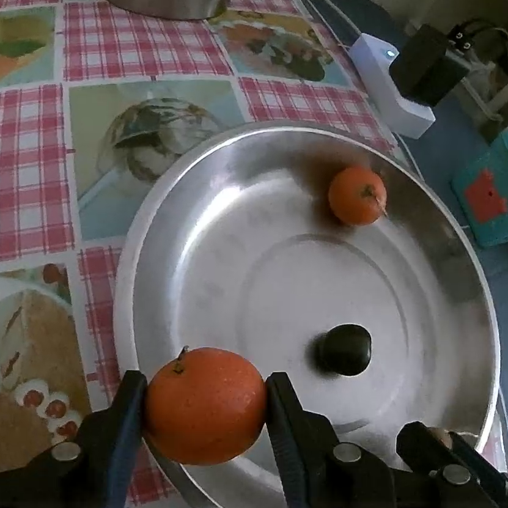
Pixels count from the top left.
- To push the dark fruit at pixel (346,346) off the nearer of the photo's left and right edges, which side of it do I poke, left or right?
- left
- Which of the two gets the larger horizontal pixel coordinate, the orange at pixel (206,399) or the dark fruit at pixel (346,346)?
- the dark fruit
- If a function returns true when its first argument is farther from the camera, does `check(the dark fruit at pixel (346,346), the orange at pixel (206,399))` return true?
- yes
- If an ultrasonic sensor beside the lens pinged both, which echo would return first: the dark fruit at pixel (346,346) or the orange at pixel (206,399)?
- the orange
